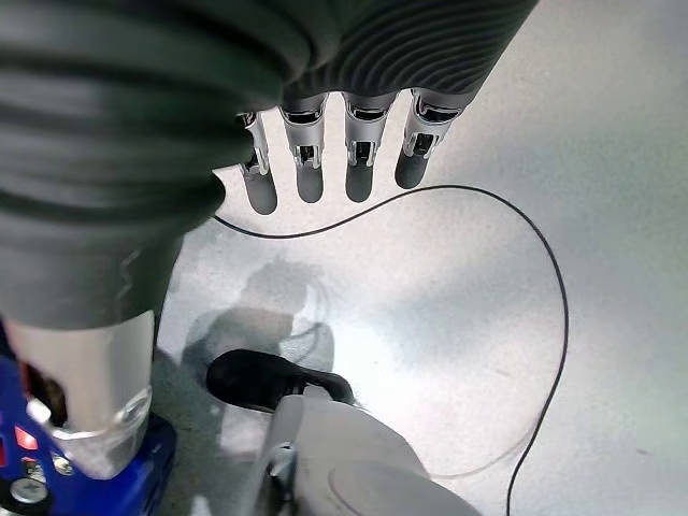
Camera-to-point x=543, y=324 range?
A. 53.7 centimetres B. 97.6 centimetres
A
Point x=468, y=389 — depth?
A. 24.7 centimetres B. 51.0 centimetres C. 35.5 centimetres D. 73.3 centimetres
B
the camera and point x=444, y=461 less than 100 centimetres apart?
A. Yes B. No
A
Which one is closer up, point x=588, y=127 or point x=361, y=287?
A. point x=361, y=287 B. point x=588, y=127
A
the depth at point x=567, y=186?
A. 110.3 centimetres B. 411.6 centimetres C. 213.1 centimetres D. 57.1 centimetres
D
